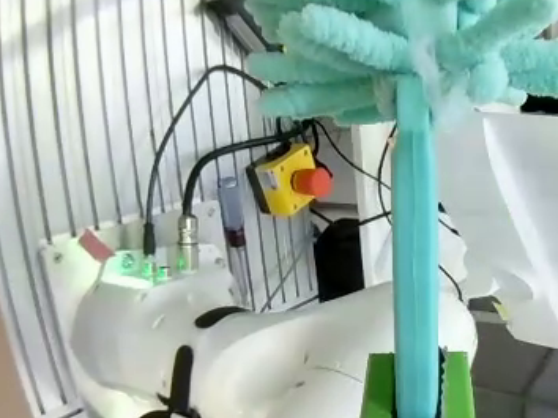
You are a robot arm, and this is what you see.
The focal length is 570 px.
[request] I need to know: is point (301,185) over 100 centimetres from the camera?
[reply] nope
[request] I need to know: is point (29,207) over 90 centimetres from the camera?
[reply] nope
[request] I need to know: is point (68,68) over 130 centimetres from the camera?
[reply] nope
